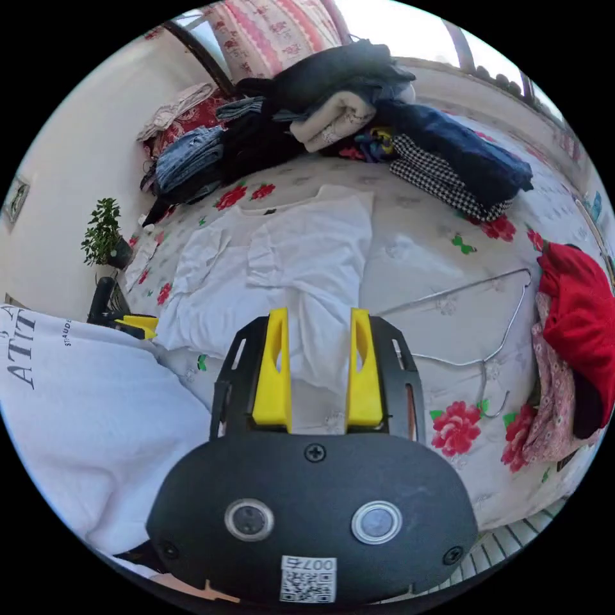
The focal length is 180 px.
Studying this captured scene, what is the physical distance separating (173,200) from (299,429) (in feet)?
3.83

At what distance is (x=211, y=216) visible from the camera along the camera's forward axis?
61.6 cm

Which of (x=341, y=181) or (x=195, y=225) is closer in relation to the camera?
(x=341, y=181)

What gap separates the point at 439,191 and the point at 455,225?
9.9cm

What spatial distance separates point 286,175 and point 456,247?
599 mm

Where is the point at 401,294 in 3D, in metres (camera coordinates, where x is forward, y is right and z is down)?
(0.283, 0.159, -0.034)

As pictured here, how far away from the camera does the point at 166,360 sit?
40.6 cm

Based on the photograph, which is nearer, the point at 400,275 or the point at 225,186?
the point at 400,275

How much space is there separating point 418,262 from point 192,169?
0.96m

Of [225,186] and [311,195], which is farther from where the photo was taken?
[225,186]

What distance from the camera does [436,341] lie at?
0.795ft

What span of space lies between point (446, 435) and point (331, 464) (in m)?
0.29

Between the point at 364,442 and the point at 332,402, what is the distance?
239 millimetres

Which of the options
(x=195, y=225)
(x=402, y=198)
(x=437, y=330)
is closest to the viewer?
(x=437, y=330)

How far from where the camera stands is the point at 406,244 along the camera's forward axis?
0.31m

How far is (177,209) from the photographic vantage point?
87.0cm

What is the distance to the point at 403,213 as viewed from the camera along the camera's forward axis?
1.108 feet

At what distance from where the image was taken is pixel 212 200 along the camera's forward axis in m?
0.69

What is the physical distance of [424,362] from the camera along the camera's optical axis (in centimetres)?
23.9

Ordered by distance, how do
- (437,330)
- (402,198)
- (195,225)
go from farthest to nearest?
(195,225), (402,198), (437,330)

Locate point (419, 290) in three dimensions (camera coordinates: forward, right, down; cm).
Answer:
(27.5, 19.3, -4.1)

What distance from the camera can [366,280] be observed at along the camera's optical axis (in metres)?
0.31

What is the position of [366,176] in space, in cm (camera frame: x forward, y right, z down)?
(41.6, 16.9, -39.8)
